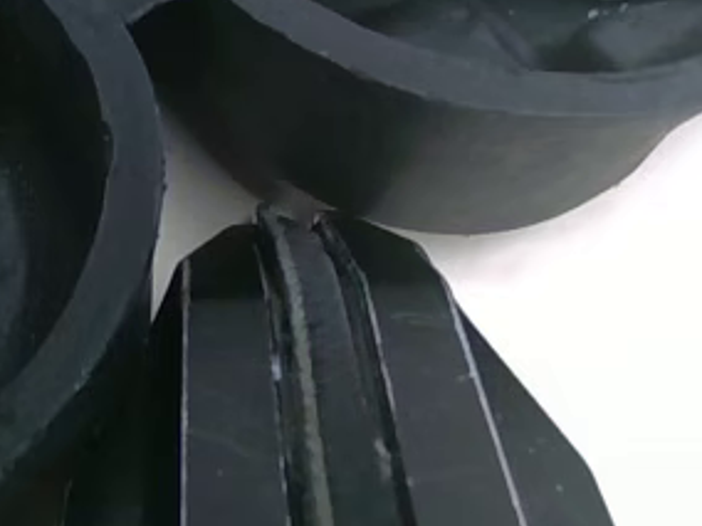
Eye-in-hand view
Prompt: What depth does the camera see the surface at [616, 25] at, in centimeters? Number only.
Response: 9.6

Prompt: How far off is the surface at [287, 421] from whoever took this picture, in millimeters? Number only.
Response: 65

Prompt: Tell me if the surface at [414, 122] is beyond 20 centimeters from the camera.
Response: No

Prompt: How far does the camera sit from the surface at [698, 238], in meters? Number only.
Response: 0.108

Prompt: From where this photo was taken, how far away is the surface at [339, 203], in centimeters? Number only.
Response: 10.1

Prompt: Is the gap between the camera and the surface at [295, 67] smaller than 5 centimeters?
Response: No

